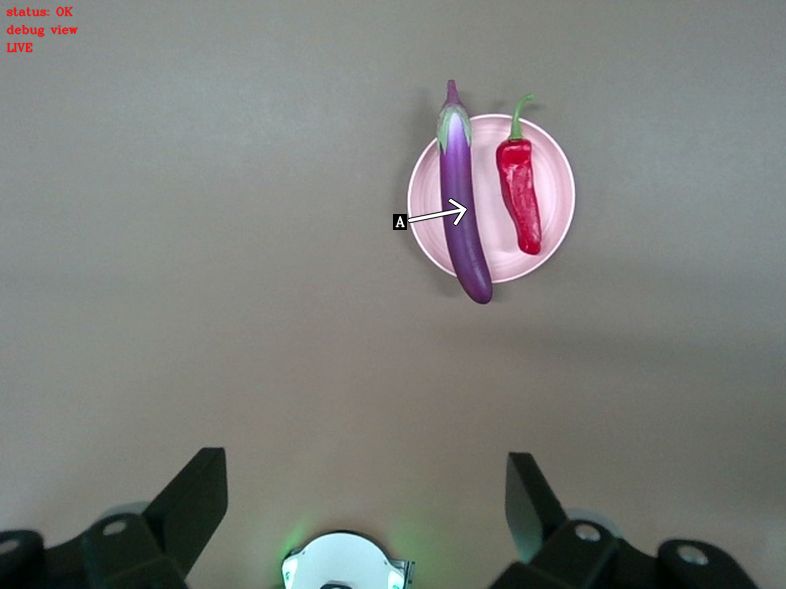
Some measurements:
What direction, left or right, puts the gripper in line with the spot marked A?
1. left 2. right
2
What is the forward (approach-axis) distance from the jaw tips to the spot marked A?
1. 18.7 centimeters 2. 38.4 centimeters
2
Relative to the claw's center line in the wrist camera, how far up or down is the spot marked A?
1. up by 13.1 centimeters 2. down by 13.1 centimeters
1
